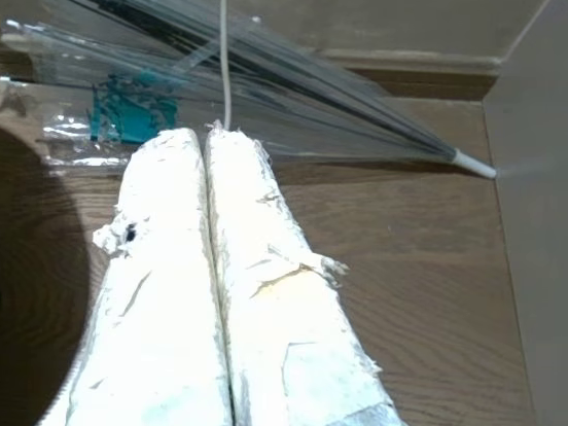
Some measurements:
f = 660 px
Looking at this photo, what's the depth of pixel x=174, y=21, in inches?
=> 26.9 in from the camera.
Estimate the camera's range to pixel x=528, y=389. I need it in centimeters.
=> I'd estimate 79.1 cm.
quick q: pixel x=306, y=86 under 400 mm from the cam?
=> No
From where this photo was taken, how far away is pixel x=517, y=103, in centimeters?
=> Looks like 82.0 cm.
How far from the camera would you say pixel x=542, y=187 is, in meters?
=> Close to 0.766 m.
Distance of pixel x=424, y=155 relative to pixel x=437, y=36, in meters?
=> Around 0.145 m, point to point.
